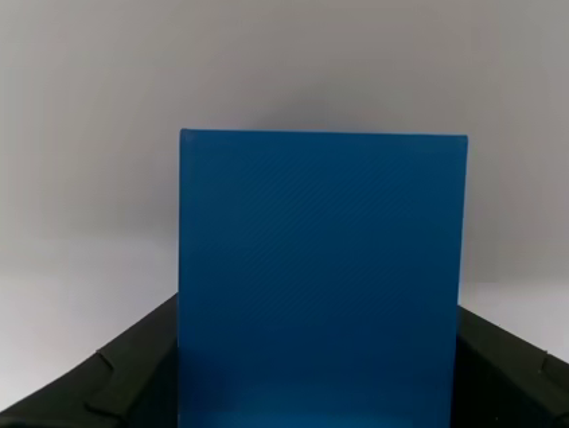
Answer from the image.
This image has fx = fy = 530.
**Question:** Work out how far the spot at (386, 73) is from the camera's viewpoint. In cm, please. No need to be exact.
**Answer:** Approximately 13 cm.

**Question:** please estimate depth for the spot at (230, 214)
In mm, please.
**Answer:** Roughly 76 mm from the viewpoint.

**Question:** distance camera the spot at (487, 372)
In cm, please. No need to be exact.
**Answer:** Close to 7 cm.

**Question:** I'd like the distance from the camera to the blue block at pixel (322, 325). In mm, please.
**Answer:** The blue block at pixel (322, 325) sits about 78 mm away.

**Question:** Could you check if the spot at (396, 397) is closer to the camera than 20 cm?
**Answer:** Yes

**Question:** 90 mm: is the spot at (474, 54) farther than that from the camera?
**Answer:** Yes

